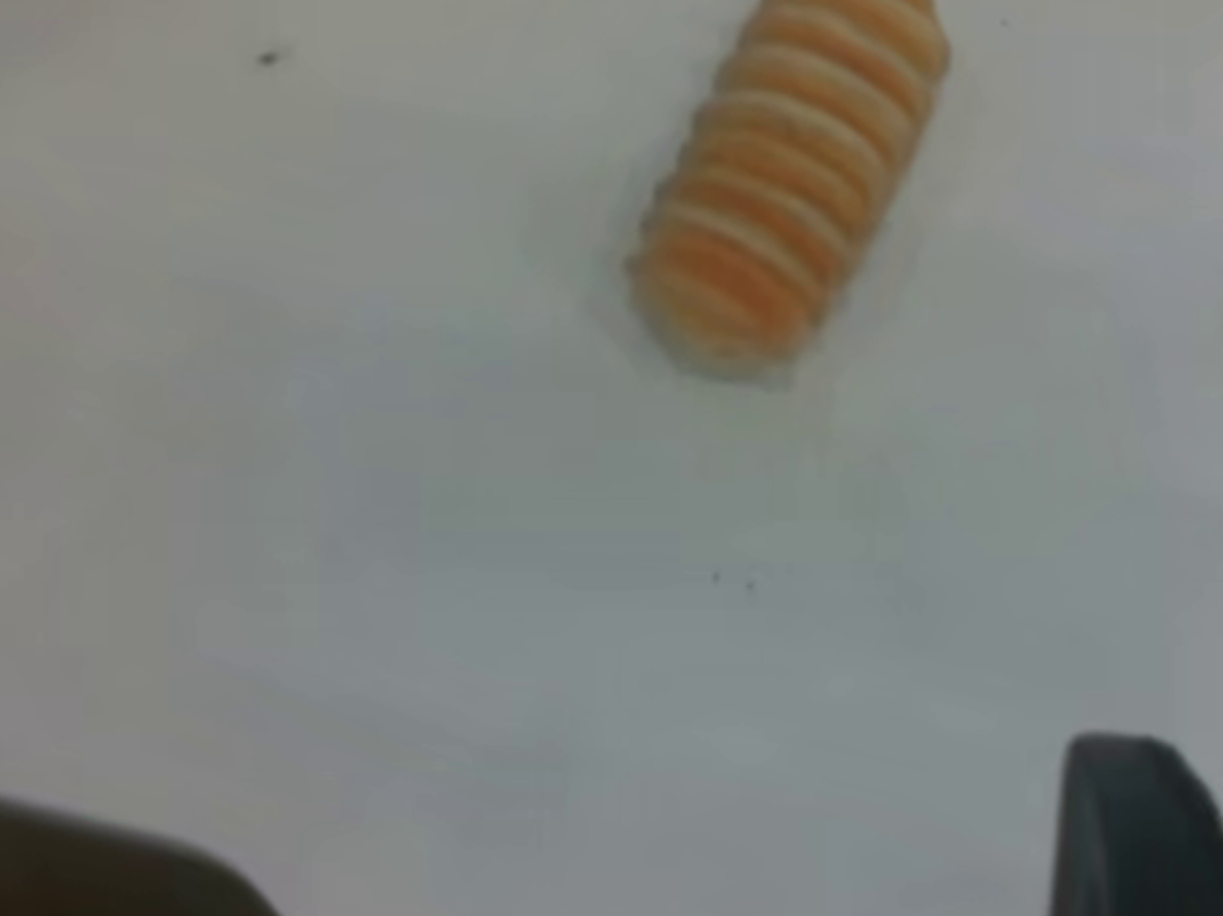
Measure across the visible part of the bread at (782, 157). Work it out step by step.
Actual span ≈ 6.3 cm
Edges: (695, 113), (885, 211)
Apparent span = sqrt((885 - 695)^2 + (211 - 113)^2) = 214 px
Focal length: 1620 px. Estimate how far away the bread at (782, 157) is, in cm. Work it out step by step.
Depth = focal length * actual span / apparent span = 1620 * 6.3 / 214 = 47.7 cm
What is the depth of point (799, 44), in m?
0.480
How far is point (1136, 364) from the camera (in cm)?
48.4
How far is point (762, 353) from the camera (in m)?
0.453
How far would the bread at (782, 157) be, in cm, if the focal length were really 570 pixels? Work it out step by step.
Depth = focal length * actual span / apparent span = 570 * 6.3 / 214 = 16.8 cm
